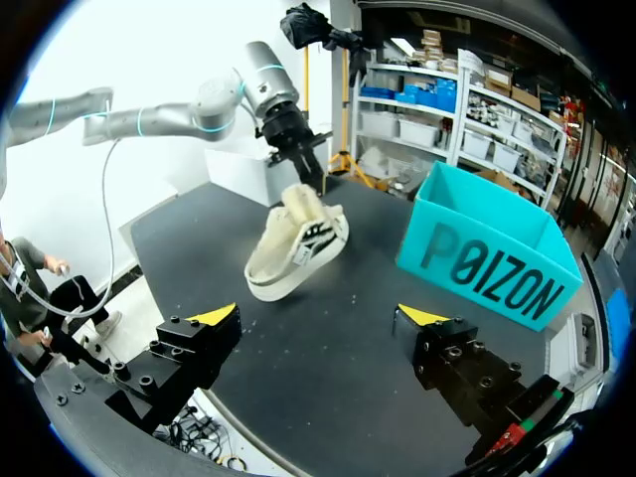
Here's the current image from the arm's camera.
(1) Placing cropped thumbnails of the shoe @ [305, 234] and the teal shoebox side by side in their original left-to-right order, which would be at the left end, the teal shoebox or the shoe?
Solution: the shoe
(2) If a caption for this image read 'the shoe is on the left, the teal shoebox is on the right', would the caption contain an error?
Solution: no
